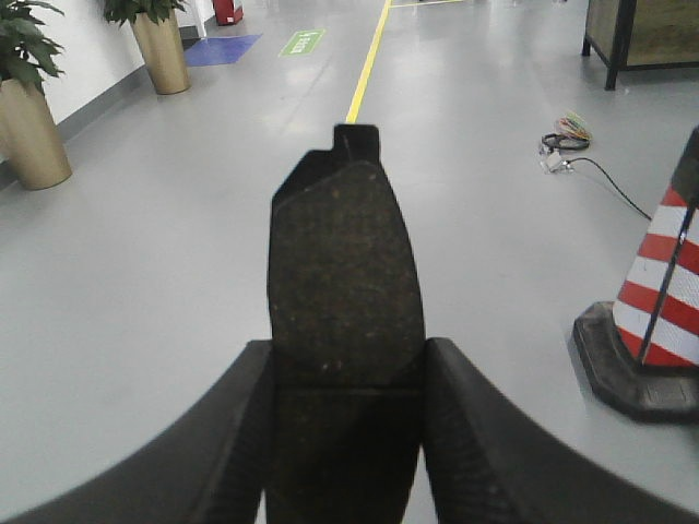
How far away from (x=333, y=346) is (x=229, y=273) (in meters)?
1.826

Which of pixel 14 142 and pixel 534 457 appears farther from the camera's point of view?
pixel 14 142

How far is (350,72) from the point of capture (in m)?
3.616

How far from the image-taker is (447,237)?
1.934 metres

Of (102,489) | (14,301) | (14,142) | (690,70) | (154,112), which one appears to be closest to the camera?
(102,489)

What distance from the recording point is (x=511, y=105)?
111.89 inches

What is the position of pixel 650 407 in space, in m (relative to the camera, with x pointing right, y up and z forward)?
(0.677, -0.362, 1.221)

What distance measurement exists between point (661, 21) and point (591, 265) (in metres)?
1.619

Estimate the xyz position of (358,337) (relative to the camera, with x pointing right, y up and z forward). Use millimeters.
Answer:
(2, -21, 122)

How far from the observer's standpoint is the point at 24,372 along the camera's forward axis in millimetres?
1612

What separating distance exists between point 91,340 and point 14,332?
303 millimetres

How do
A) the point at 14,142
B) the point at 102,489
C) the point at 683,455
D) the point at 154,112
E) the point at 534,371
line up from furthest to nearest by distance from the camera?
the point at 154,112, the point at 14,142, the point at 534,371, the point at 683,455, the point at 102,489

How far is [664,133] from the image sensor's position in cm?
238.8

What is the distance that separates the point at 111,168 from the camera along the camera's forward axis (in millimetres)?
2796

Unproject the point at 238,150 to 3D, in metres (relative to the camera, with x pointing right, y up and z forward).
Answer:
(-0.568, 0.500, 2.784)

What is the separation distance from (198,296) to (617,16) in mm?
2376

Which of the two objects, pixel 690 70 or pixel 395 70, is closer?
pixel 690 70

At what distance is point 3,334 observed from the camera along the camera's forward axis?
1777 mm

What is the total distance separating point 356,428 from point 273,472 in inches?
0.83

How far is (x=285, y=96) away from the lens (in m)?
3.370

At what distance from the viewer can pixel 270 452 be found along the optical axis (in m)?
0.117

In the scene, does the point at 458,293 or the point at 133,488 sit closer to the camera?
the point at 133,488

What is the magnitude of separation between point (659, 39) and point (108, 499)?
3199 millimetres
